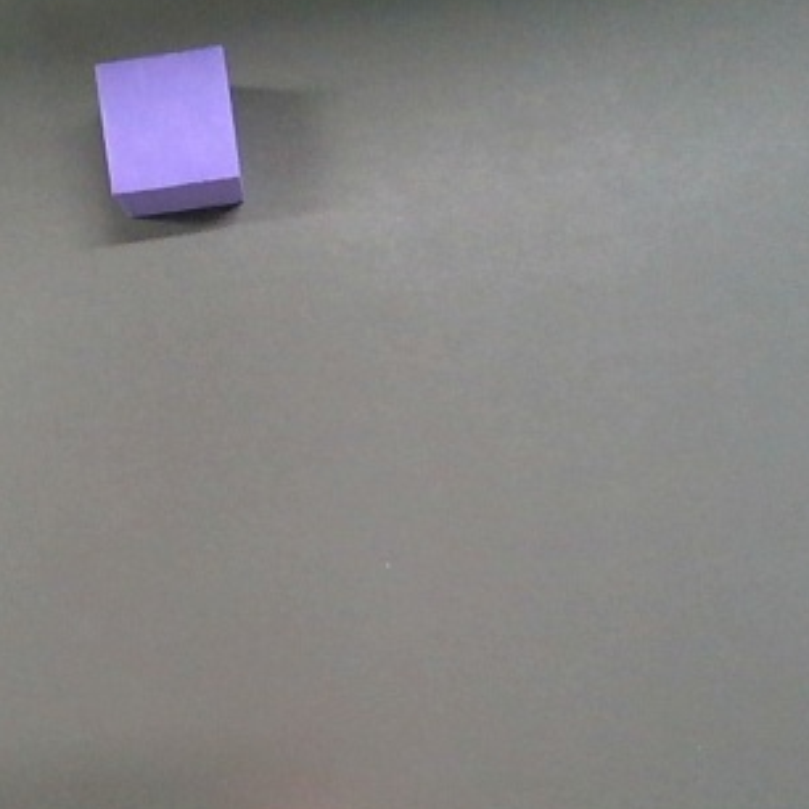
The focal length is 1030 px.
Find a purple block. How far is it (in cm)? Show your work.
Location: (170, 128)
Opposite edges: (104, 141), (232, 124)
Size in the image = sqrt((232 - 104)^2 + (141 - 124)^2) = 129 px
Physical size ≈ 6.1 cm
Depth = focal length * physical size / size in the image = 1030 * 6.1 / 129 = 48.7 cm
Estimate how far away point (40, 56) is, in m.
0.531
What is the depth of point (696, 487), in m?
0.553
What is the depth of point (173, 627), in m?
0.573
